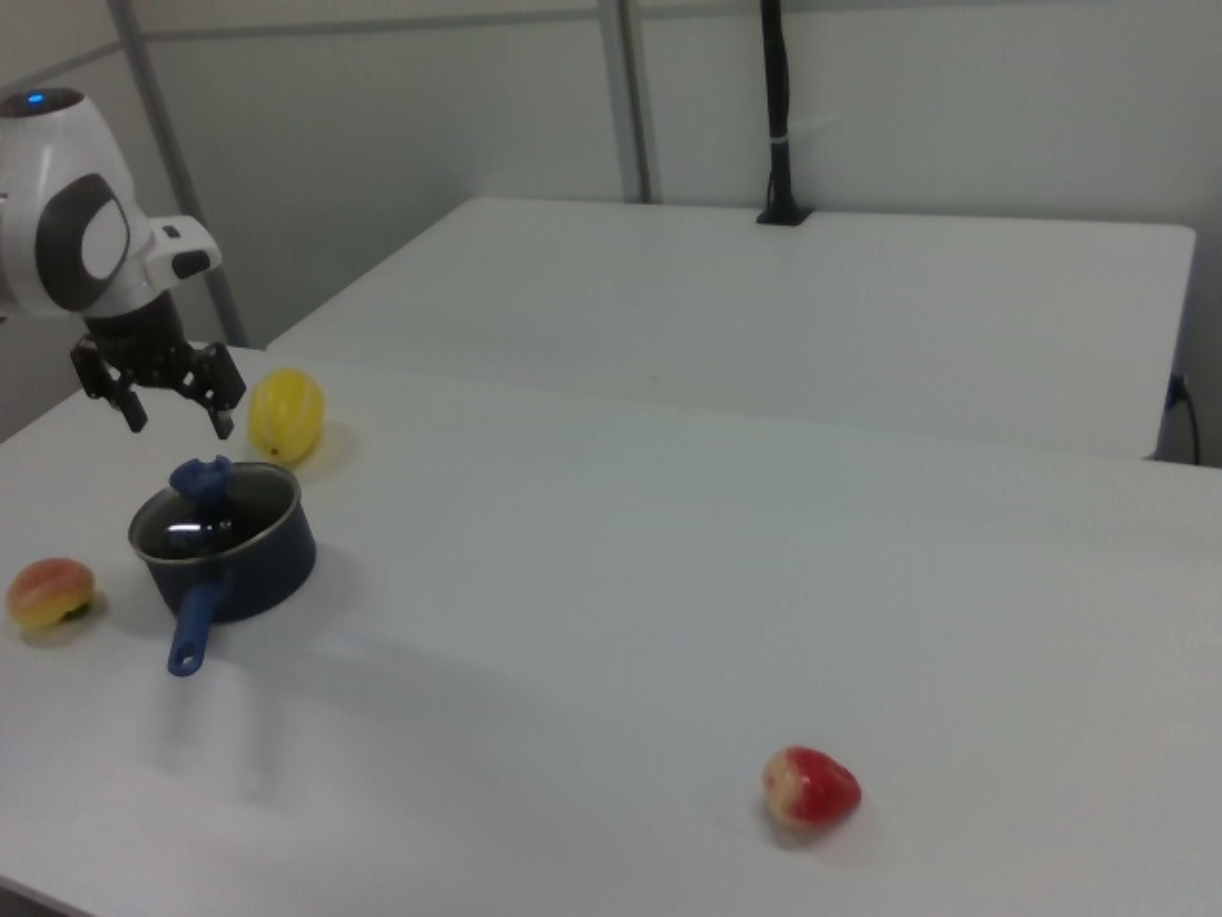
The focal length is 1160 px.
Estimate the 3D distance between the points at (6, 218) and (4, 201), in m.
0.016
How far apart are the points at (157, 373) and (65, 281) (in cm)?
20.9
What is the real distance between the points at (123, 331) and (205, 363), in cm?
7.4
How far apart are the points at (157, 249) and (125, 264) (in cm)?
3.4
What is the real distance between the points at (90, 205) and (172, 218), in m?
0.168
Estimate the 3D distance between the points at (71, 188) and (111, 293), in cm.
12.1
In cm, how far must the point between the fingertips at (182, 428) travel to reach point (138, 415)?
4.5
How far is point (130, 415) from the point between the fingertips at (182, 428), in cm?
4.8
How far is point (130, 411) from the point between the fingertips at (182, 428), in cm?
4.9
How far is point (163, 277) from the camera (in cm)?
99.0
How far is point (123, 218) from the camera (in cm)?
90.8
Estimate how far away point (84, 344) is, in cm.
106.7
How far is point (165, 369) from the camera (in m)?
1.056
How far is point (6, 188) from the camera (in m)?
0.844
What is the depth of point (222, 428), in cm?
110.9
